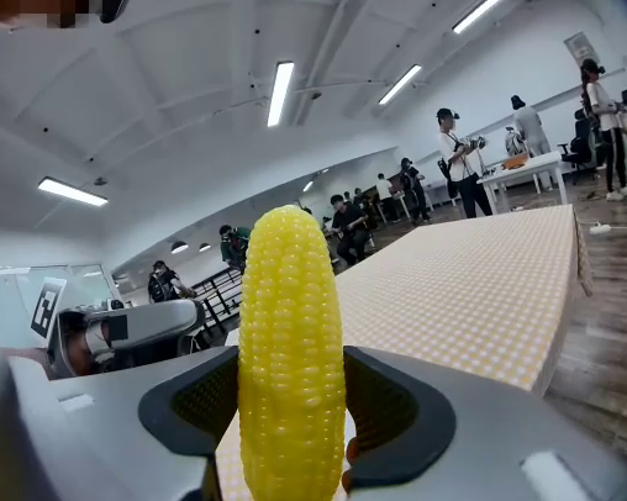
### I'm trying to figure out if the spot at (x=243, y=217) or the spot at (x=212, y=325) is closer to the camera. Which? Format: JSON
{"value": "spot at (x=212, y=325)"}

### I'm trying to figure out if the spot at (x=446, y=202) or the spot at (x=423, y=253) is closer to the camera. Which? Format: JSON
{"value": "spot at (x=423, y=253)"}

### I'm trying to figure out if the spot at (x=367, y=142) or the spot at (x=232, y=165) is closer to the camera. Which? Format: JSON
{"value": "spot at (x=232, y=165)"}

### Not the pixel distance, the real one: how far is the spot at (x=243, y=217) from the spot at (x=446, y=202), in cm? Format: JSON
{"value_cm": 526}

### Let me know the depth of the spot at (x=375, y=133). I need it in cm. Format: JSON
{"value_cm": 452}

### Distance from the spot at (x=423, y=253) to the spot at (x=375, y=133), in cm? Format: JSON
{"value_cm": 515}

